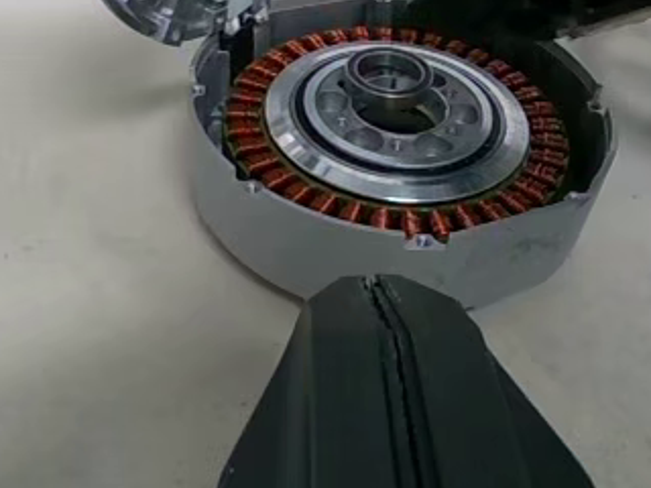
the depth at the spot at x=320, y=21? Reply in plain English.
Roughly 8.0 inches.
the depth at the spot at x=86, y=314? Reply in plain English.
Roughly 6.3 inches.
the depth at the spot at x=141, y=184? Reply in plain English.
Roughly 7.5 inches.
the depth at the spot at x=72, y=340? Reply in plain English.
Roughly 6.1 inches.
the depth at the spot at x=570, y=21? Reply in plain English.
Roughly 6.3 inches.
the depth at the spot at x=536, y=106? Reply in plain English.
Roughly 7.4 inches.
